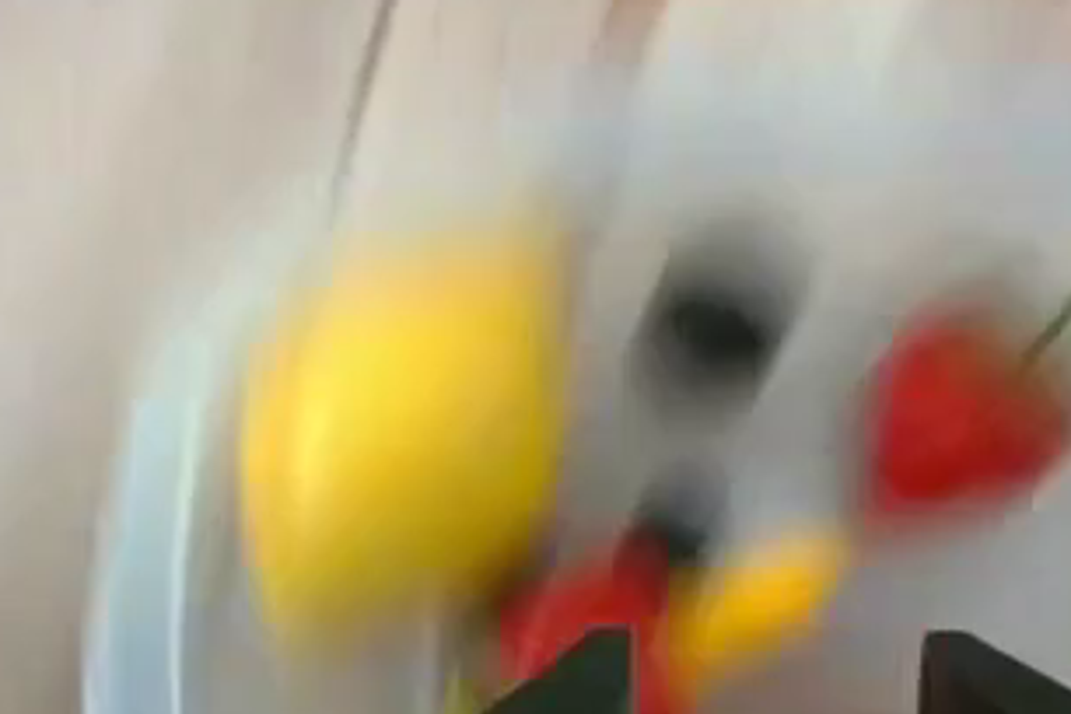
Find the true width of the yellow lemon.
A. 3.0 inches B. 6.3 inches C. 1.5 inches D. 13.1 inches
C.
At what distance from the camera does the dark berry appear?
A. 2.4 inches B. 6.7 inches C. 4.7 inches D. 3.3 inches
B.
